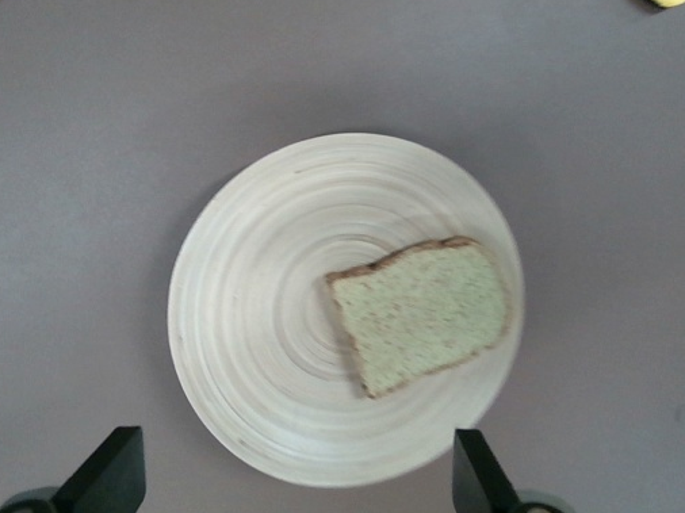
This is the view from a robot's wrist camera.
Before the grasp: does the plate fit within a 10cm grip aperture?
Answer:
no
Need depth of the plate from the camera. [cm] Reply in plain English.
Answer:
The camera is separated from the plate by 43.9cm.
